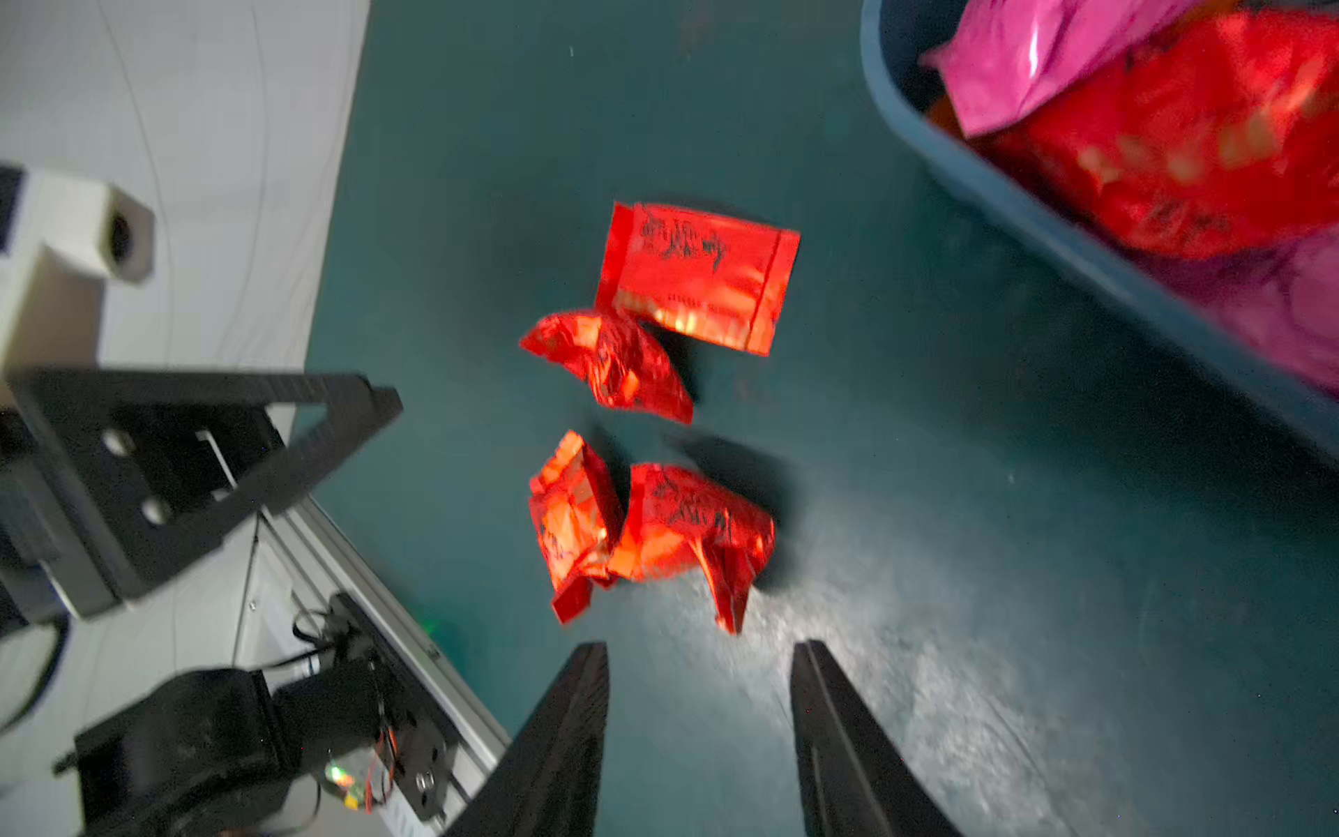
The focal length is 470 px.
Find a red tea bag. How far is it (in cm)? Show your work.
Pixel: (597, 344)
Edge pixels: (551, 314), (692, 416)
Apparent size = √((692 − 551)² + (416 − 314)²) = 174 px
Actual size ≈ 8.3 cm
Distance = focal length × actual size / apparent size = 470 × 8.3 / 174 = 22.4 cm
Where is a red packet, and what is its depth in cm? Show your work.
Pixel: (694, 271)
Edge pixels: (605, 252), (784, 295)
Apparent size = √((784 − 605)² + (295 − 252)²) = 184 px
Actual size ≈ 9.7 cm
Distance = focal length × actual size / apparent size = 470 × 9.7 / 184 = 24.8 cm
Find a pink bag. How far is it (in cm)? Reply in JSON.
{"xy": [1025, 47], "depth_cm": 13.3}
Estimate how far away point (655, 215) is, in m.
0.241
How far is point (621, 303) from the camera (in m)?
0.246
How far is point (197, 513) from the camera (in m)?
0.142
